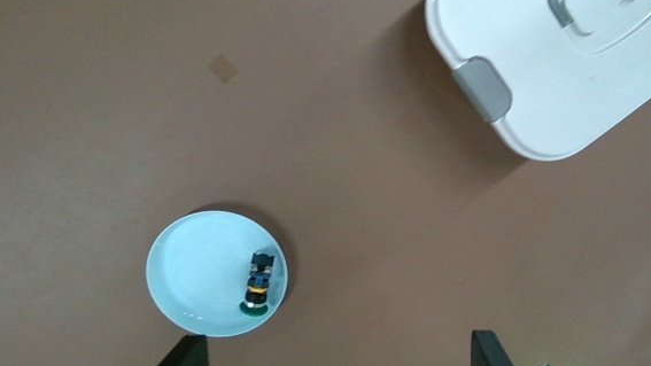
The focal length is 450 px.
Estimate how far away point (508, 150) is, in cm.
61.1
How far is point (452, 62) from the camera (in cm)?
43.1
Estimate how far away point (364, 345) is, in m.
0.660
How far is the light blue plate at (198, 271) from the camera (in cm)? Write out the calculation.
Actual span: about 18.6 cm
Edge pixels: (147, 274), (287, 274)
Apparent span = 287 - 147 = 140 px
Depth = focal length * actual span / apparent span = 450 * 18.6 / 140 = 59.8 cm
